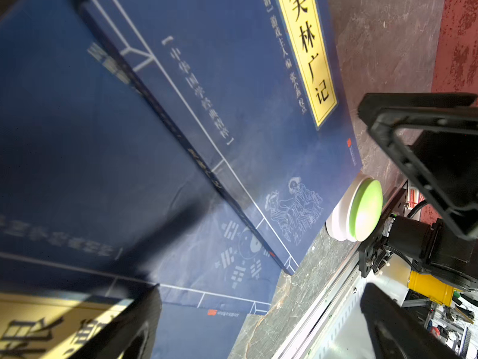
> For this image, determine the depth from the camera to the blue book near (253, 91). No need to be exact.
About 11 cm.
